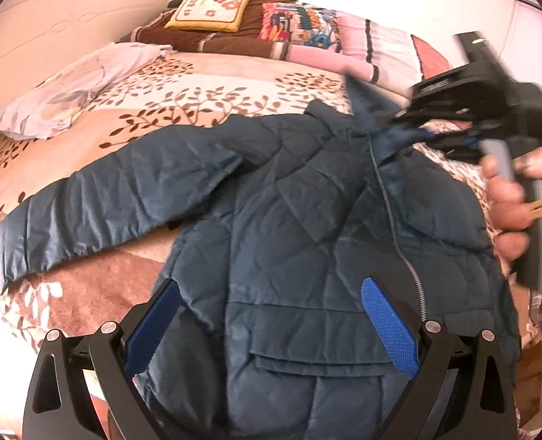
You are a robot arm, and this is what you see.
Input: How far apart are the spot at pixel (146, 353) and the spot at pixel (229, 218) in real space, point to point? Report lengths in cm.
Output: 18 cm
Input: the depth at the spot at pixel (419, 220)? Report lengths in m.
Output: 0.30 m
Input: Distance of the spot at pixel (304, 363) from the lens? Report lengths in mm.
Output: 152 mm
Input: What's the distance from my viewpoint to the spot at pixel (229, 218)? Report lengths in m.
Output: 0.24 m
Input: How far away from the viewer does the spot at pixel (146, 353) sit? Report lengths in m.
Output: 0.07 m
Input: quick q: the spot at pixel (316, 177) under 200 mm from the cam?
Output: no
